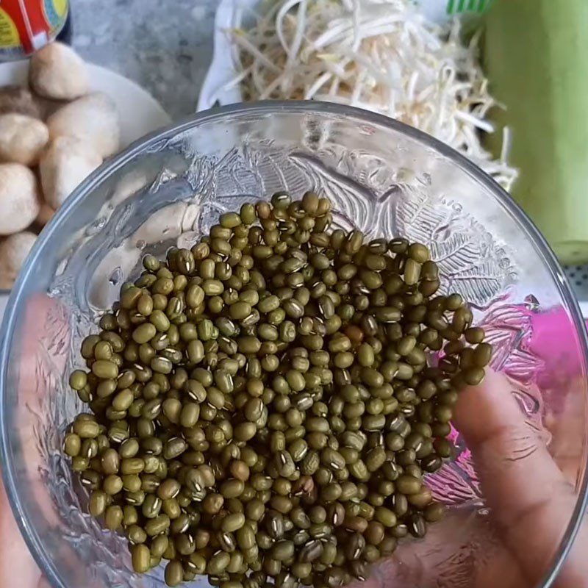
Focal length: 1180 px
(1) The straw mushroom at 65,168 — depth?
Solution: It's roughly 53.1 centimetres from the lens.
